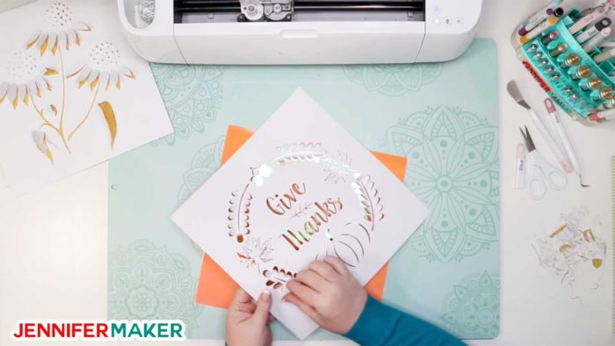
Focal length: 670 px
<question>is the marker pen @ (540, 18) closer than 45cm to the camera
(yes/no)</question>
<answer>no</answer>
<question>Tell me how far into the scene the mint green desk mat sits, measured from the camera. [centimeters]</question>
<answer>Close to 104.7cm.</answer>
<question>I want to know how far point (175, 96) is from the camera. [centimeters]</question>
<answer>That's 104.5cm.</answer>
<question>From the marker pen @ (540, 18), how far is the mint green desk mat @ (377, 121)? [centimeters]</question>
<answer>Estimated: 28.3cm.</answer>
<question>distance camera point (547, 143)
[centimeters]</question>
<answer>105.0cm or so.</answer>
<question>Range to point (573, 50)? [centimeters]</question>
<answer>Approximately 97.2cm.</answer>
